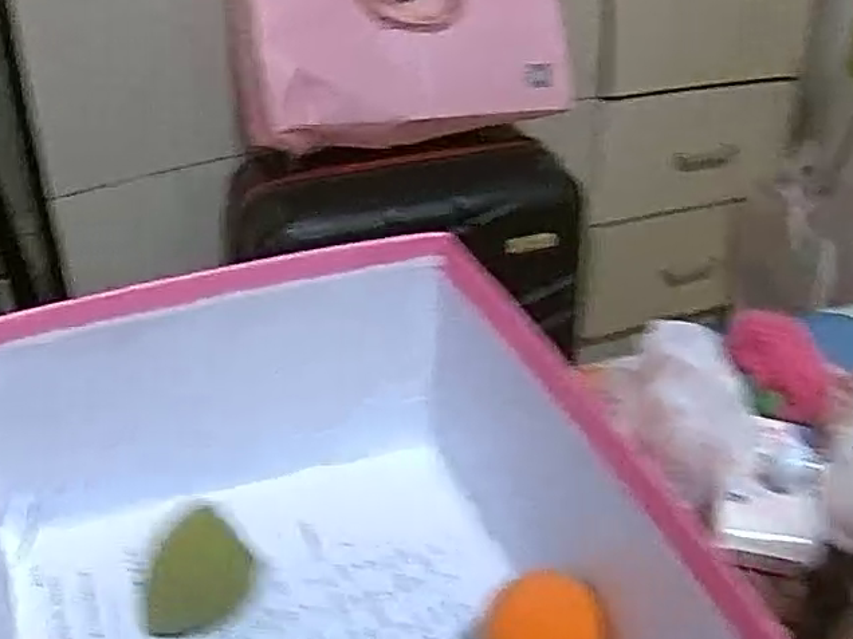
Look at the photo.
Horizontally in the photo, is the path from the green sponge near column 196, row 568 to the pink tote to the right or to the left? Return JSON.
Answer:
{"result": "right"}
Can you tell me if the orange sponge near column 545, row 638 is right or left of the green sponge near column 196, row 568 in this shot? Return JSON.
Answer:
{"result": "right"}
The pink box near column 207, row 281 stays put; if you carried the orange sponge near column 545, row 638 there, would you move it right or left across the image? Return JSON.
Answer:
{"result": "left"}
With respect to the picture, does the black suitcase near column 411, row 202 head down or up to reach the orange sponge near column 545, row 638? Return JSON.
Answer:
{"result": "down"}
Does the width of the green sponge near column 196, row 568 fall short of 2.8cm? Return JSON.
Answer:
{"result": false}
If the robot picked up the black suitcase near column 411, row 202, would it need to carry it left or right to reach the pink box near column 207, row 281? Return JSON.
Answer:
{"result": "left"}
